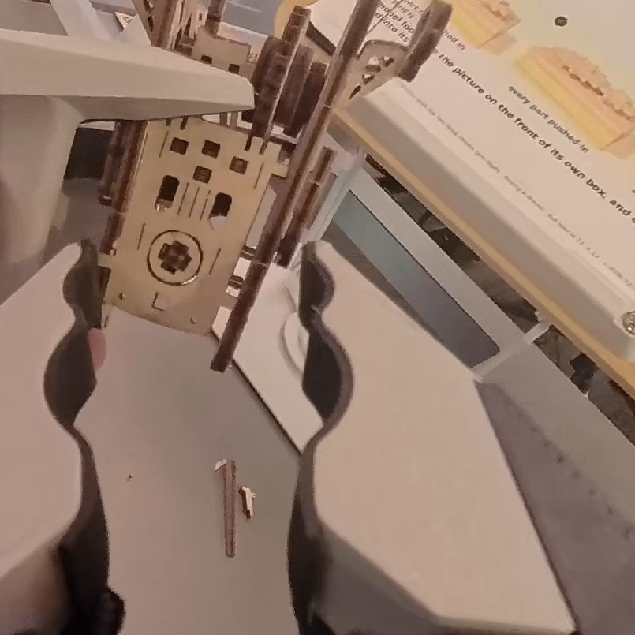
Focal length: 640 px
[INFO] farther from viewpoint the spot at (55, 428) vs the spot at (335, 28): spot at (335, 28)
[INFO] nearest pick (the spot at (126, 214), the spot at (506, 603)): spot at (506, 603)
